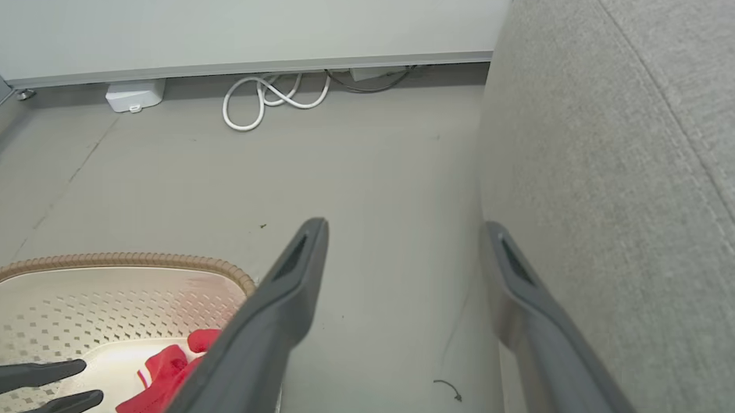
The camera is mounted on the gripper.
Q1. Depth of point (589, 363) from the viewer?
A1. It's about 6.2 centimeters away.

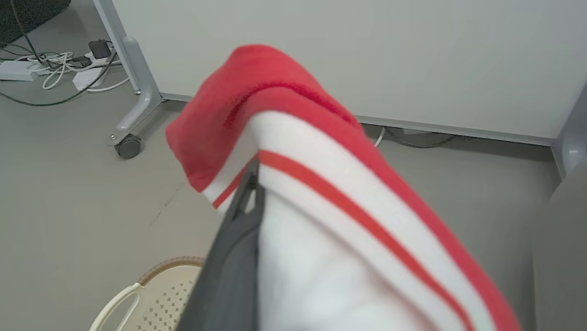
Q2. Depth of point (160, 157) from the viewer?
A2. It's about 83.5 centimeters away.

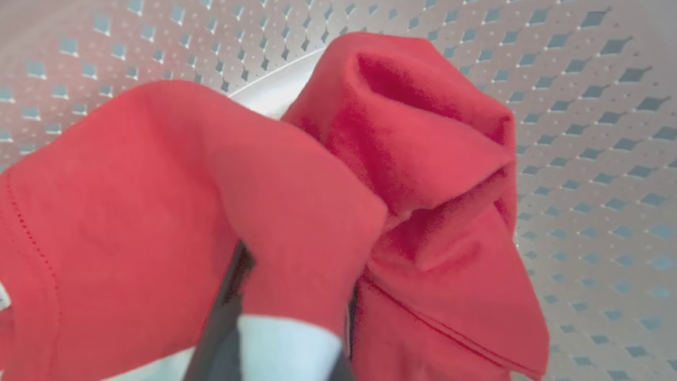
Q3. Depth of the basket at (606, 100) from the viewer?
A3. It's about 16.3 centimeters away.

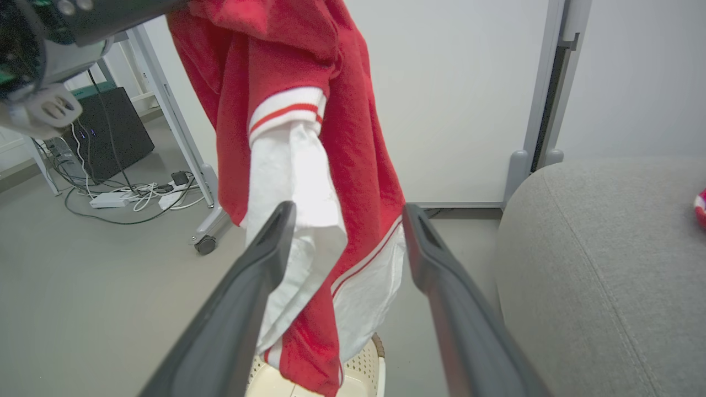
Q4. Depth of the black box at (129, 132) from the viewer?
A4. It's about 180.8 centimeters away.

